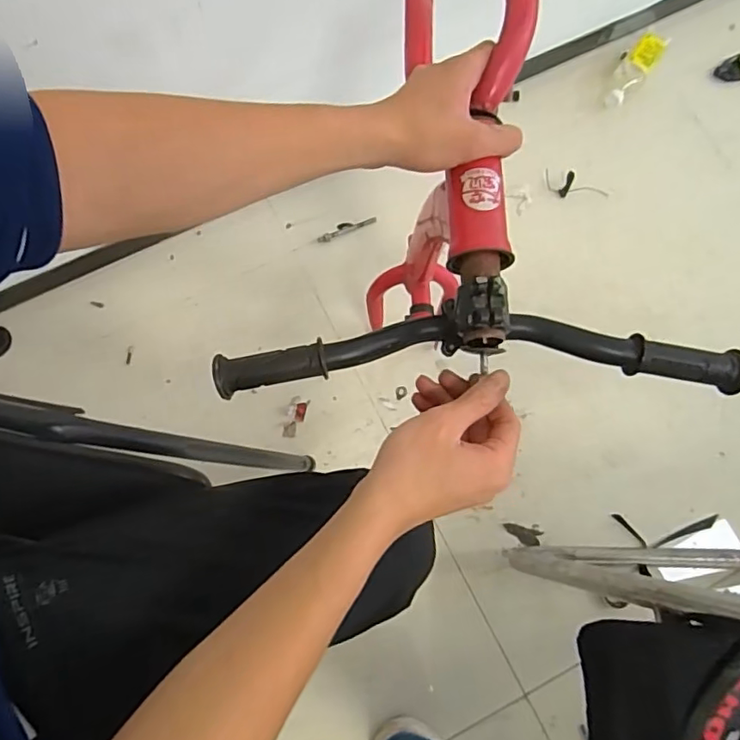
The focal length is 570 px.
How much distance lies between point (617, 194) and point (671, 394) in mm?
371

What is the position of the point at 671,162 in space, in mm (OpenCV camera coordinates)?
(551, -380, 1069)

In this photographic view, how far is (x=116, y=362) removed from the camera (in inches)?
36.74

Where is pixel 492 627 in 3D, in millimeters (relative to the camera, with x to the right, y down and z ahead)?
(186, 395, 876)

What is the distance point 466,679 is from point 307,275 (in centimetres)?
69.6

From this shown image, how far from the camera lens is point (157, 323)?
954mm

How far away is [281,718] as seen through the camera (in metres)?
0.296

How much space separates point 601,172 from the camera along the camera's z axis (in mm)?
1052

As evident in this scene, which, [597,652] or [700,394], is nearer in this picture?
[597,652]

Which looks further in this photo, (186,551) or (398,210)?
(398,210)

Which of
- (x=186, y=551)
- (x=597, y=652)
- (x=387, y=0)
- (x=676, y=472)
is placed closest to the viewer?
(x=186, y=551)

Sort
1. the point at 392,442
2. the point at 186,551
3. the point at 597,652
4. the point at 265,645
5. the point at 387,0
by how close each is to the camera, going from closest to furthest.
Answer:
1. the point at 265,645
2. the point at 392,442
3. the point at 186,551
4. the point at 597,652
5. the point at 387,0

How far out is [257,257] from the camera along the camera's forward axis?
100.7 centimetres

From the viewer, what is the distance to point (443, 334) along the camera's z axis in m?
0.456

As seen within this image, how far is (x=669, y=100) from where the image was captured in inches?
43.08

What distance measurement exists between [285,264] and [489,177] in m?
0.642

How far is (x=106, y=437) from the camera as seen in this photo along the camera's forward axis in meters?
0.526

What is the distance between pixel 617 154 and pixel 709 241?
225 mm

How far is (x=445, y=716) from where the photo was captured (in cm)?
83.4

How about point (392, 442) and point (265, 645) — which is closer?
point (265, 645)

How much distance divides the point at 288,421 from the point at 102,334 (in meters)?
0.349

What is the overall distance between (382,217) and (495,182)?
0.622 metres

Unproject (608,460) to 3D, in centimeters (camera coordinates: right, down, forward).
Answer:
(38.4, 14.6, 93.5)
